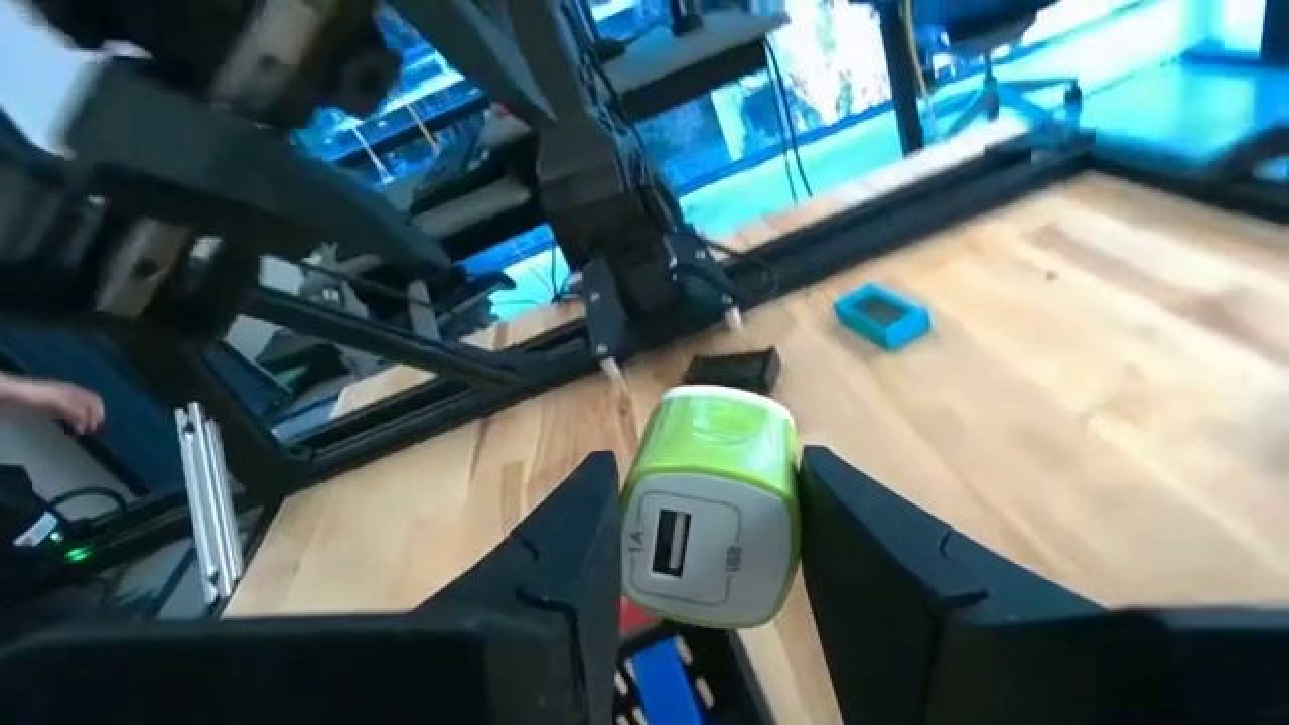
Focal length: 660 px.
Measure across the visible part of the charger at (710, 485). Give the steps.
Real span ≈ 3.7 cm
Edges: (710, 387), (710, 625)
Span in the image = 625 − 387 = 238 px
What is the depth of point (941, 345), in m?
0.403
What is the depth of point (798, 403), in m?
0.408
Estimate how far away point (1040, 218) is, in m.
0.482
